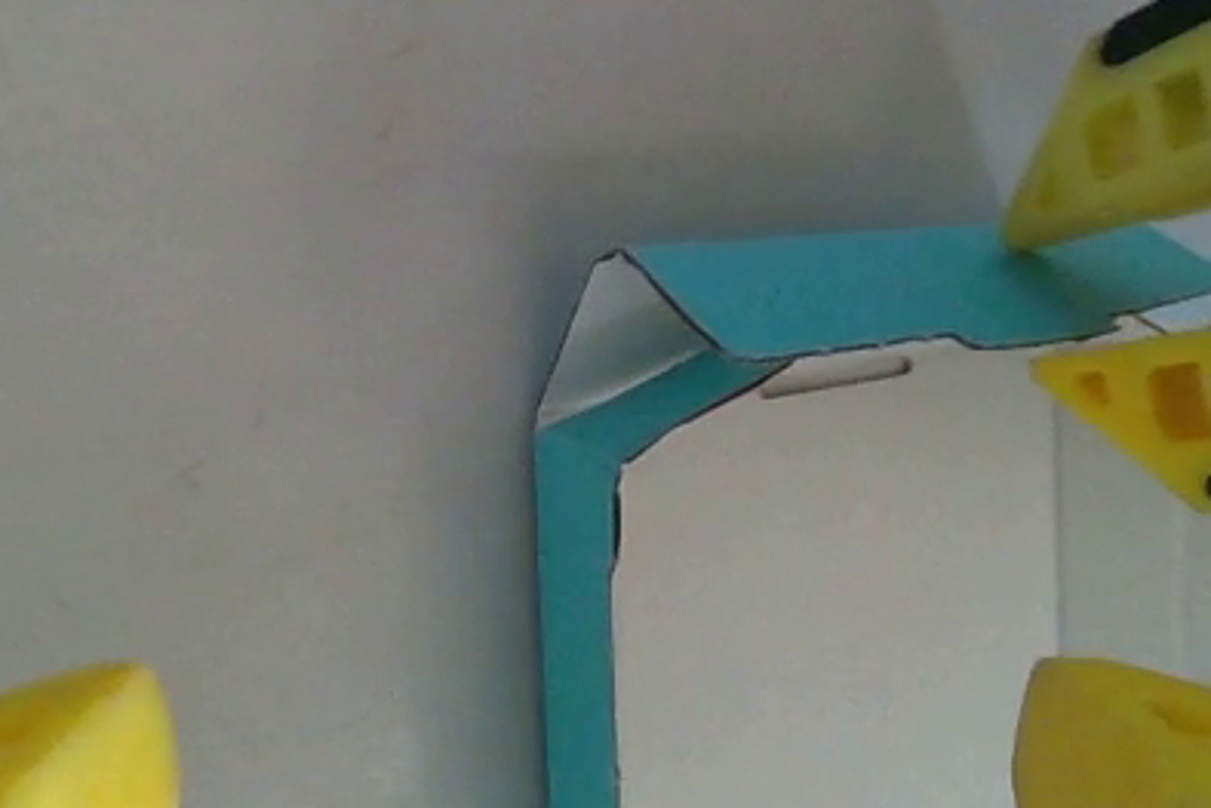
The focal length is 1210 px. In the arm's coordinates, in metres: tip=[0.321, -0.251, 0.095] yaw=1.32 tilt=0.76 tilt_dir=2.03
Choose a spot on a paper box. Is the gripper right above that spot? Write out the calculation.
Paper box: pixel (819, 615)
Where the gripper would land: (249, 559)
Error right in the image ≈ 0.103 m
Error up in the image ≈ -0.024 m
Image right, in the arm's axes = (cos(yaw), sin(yaw)) = (cos(1.32), sin(1.32)) = (0.248, 0.969)
Image up, in the arm's axes = (-sin(yaw), cos(yaw)) = (-0.969, 0.248)
Move = error right * image right + error up * image up = 0.103 * (0.248, 0.969) + (-0.024) * (-0.969, 0.248) = (0.049, 0.094) m
Target = tip + move = (0.321, -0.251) + (0.049, 0.094) = (0.370, -0.157) m
Length of the move = sqrt(0.049^2 + 0.094^2) = 0.106 m
Lined up (within 0.02 m)? 0.106 >= 0.02, so no
